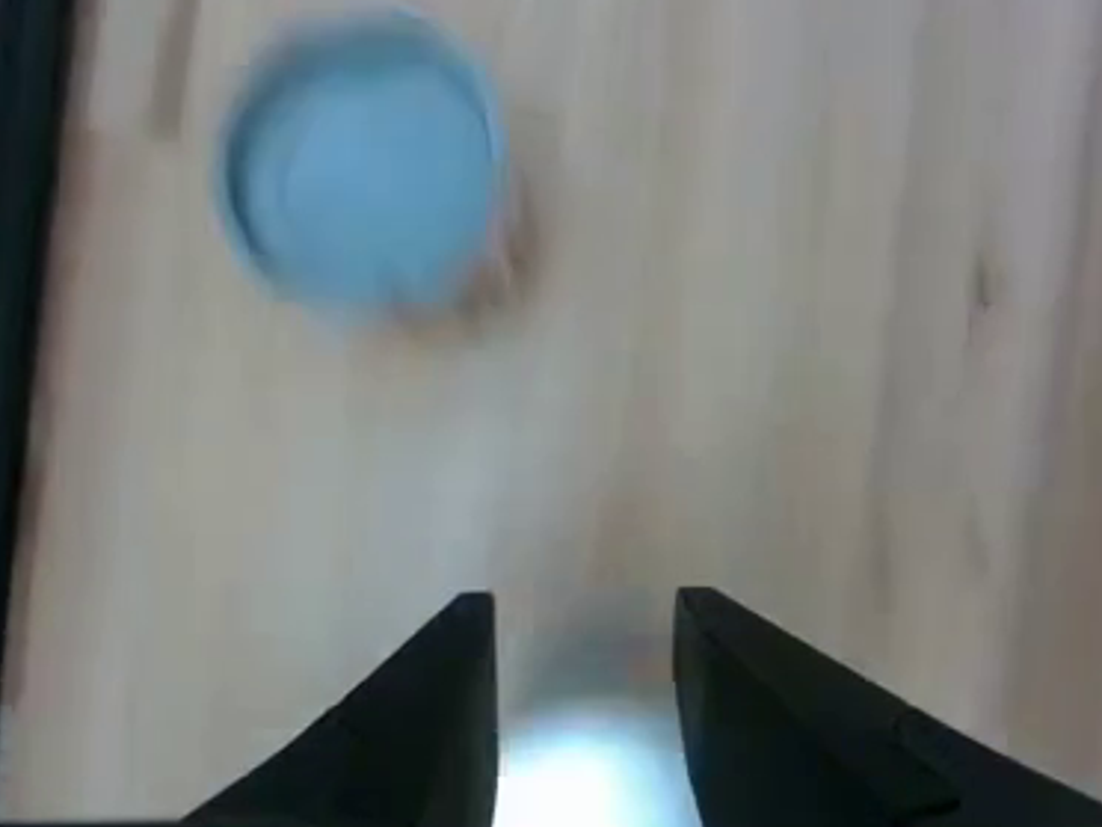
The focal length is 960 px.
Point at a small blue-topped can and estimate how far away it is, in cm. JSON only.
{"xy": [362, 173], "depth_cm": 21.0}
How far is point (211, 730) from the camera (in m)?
0.296
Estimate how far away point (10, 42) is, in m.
0.321
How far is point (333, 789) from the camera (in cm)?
6.2
